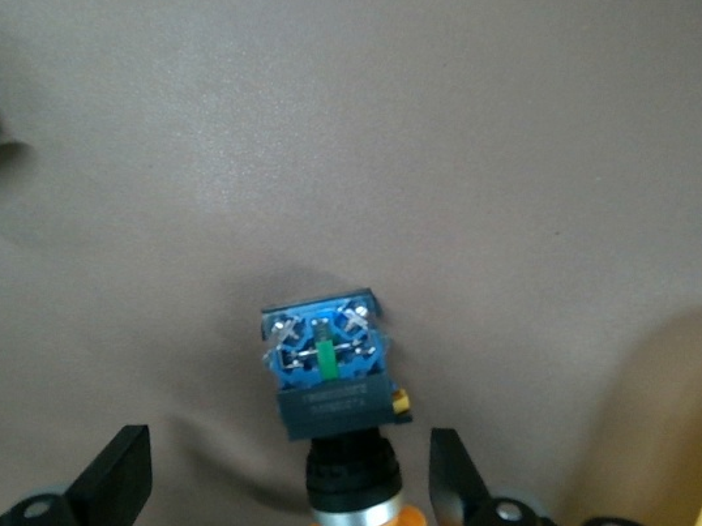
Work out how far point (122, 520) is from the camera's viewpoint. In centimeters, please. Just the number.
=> 12.7
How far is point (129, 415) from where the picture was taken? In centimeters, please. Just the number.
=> 16.9
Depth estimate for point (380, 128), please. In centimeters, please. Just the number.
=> 17.2
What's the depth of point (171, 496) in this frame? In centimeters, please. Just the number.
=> 17.0
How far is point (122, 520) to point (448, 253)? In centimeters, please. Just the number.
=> 12.4
